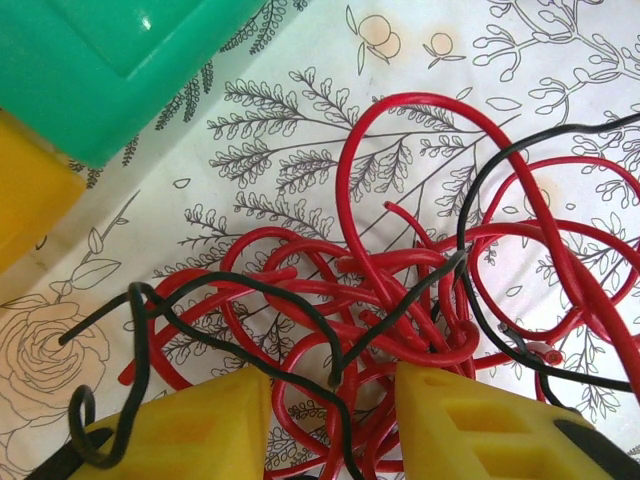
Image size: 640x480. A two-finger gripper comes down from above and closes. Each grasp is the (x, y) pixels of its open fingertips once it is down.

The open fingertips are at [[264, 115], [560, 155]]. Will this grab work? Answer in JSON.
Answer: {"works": true}

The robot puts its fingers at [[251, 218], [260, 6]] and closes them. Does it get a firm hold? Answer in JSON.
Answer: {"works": false, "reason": "misses"}

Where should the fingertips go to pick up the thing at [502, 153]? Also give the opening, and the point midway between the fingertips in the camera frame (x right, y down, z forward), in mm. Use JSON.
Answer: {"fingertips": [[286, 79], [555, 166]], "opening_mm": 82, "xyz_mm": [29, -32, 108]}

